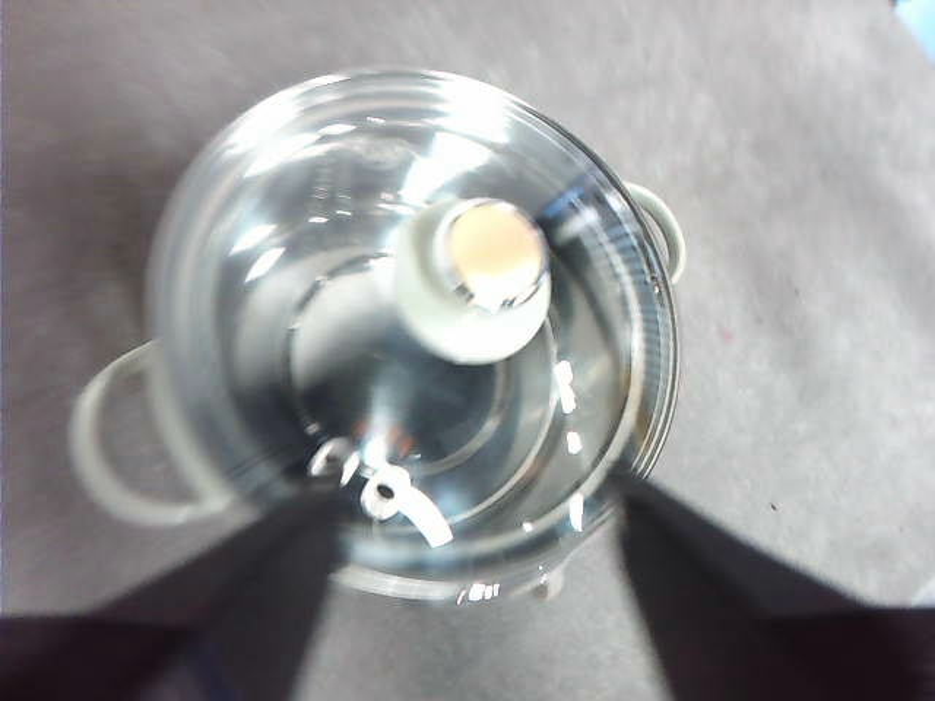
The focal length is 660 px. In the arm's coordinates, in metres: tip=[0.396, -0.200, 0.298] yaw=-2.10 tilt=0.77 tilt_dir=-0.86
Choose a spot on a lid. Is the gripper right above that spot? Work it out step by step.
Lid: at (411, 323)
Where the gripper would land: (365, 547)
Error right in the image: about 0.008 m
Error up in the image: about 0.085 m
Image right, in the arm's axes = (cos(yaw), sin(yaw)) = (cos(-2.10), sin(-2.10)) = (-0.505, -0.863)
Image up, in the arm's axes = (-sin(yaw), cos(yaw)) = (0.863, -0.505)
Move = error right * image right + error up * image up = 0.008 * (-0.505, -0.863) + 0.085 * (0.863, -0.505) = (0.069, -0.050) m
New position = tip + move = (0.396, -0.200) + (0.069, -0.050) = (0.465, -0.250) m
Distance to move = sqrt(0.069^2 + (-0.050)^2) = 0.085 m
Lined up (within 0.02 m)? 0.085 >= 0.02, so no
